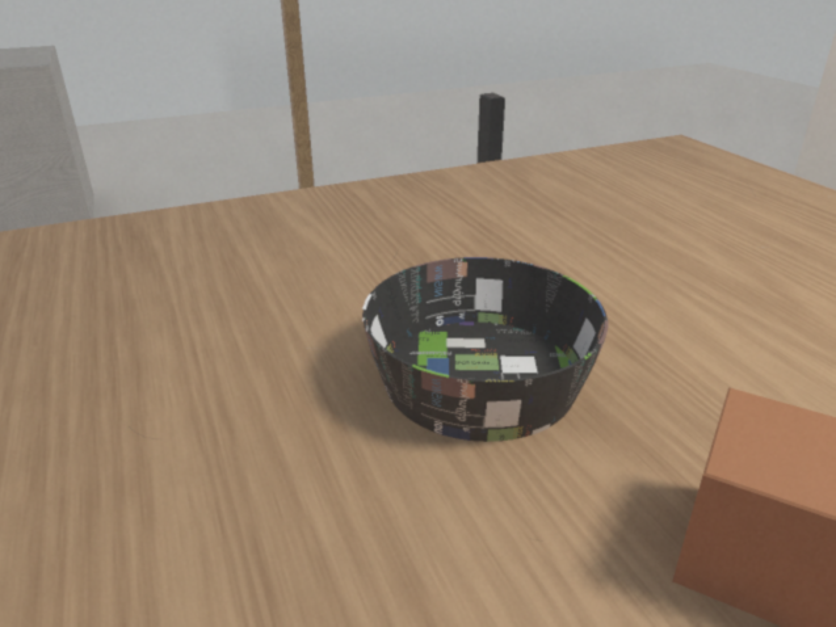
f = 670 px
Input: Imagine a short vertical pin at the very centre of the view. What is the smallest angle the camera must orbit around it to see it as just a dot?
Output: 59 deg
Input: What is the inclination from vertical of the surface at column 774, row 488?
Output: 89 deg
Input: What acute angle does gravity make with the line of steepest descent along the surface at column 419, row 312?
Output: 15 deg
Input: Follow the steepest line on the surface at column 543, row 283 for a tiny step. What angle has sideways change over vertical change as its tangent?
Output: 11 deg
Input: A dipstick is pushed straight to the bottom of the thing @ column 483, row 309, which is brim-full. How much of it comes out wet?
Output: 1.3 in
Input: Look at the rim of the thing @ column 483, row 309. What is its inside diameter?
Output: 4.0 in
